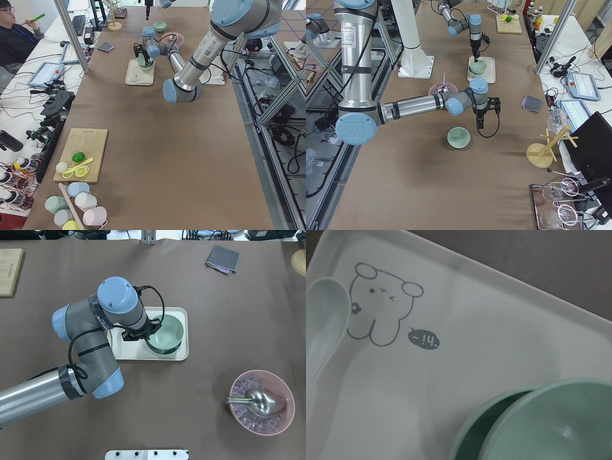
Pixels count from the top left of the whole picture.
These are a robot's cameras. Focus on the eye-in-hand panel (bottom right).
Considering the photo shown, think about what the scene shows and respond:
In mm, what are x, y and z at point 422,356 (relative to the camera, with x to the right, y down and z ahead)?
(-32, 11, 230)

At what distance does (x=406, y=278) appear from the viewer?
0.231 m

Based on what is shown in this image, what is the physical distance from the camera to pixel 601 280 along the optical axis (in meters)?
0.279

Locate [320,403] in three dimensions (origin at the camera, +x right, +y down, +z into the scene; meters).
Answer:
(-0.112, 0.048, 0.210)

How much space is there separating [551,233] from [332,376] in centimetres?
24.8

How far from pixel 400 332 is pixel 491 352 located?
0.085 meters

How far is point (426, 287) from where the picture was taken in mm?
235

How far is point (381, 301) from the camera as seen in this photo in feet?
0.739

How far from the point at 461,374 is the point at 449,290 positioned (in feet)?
0.254

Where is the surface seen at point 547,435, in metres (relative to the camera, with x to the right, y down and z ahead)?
(0.068, 0.069, 0.198)

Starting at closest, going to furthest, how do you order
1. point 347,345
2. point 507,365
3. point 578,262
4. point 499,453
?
point 499,453
point 347,345
point 507,365
point 578,262

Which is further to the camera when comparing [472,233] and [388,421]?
[472,233]

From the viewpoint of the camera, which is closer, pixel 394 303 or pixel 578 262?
pixel 394 303

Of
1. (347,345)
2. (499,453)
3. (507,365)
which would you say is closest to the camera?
(499,453)

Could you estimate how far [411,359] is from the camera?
228mm

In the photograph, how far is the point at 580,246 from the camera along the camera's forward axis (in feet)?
0.904

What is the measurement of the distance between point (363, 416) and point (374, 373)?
3.7cm

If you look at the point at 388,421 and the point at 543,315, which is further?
the point at 543,315

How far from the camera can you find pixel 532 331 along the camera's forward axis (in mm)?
255

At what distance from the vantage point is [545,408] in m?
0.191

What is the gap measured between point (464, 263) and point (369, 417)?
15.8 cm

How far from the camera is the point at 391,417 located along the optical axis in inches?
8.71

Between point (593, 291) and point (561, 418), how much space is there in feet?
0.495
